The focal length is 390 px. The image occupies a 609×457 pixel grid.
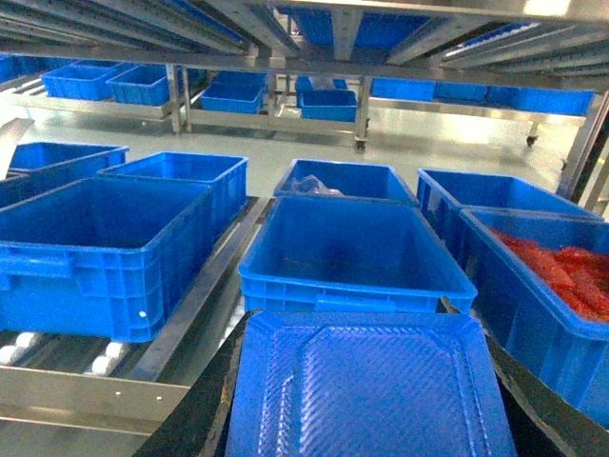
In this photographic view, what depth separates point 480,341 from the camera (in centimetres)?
7.2

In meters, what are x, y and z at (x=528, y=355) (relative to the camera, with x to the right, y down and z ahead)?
(0.311, 0.169, 0.550)

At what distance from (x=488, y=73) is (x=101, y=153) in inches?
46.98

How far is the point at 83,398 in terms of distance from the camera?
1.740ft

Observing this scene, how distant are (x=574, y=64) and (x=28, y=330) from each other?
1.121 m

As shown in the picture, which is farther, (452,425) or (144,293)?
(144,293)

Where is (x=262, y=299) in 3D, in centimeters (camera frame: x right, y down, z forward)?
(-6.7, 8.2, 51.3)

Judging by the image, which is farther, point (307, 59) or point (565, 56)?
point (307, 59)

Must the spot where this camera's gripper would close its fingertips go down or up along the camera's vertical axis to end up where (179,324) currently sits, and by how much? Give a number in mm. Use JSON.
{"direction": "down", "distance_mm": 119}

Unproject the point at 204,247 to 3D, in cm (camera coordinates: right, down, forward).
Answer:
(-24.7, 2.0, 88.0)

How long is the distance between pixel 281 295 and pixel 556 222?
713 mm

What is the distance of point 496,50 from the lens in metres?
0.663

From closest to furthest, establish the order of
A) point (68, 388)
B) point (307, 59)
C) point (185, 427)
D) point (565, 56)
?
1. point (185, 427)
2. point (68, 388)
3. point (565, 56)
4. point (307, 59)

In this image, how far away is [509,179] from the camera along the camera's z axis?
4.259 ft

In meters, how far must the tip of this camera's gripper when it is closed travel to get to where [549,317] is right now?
0.508

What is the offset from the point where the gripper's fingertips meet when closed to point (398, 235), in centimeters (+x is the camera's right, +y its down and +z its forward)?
(18.9, -2.9, 79.0)

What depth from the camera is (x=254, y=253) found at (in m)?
0.573

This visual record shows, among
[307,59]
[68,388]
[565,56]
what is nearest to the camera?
[68,388]

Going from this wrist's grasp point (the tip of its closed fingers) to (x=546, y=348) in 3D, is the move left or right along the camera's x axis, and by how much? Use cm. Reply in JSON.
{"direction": "right", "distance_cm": 30.1}

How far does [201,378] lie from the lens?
6.8 cm

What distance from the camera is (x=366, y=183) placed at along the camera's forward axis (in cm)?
132.9

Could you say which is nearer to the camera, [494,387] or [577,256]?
[494,387]

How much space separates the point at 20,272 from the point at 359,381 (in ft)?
2.092

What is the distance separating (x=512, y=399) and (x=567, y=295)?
74.3 cm

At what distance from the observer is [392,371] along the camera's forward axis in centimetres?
6.7

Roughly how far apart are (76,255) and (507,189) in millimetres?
1278

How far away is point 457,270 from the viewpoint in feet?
1.839
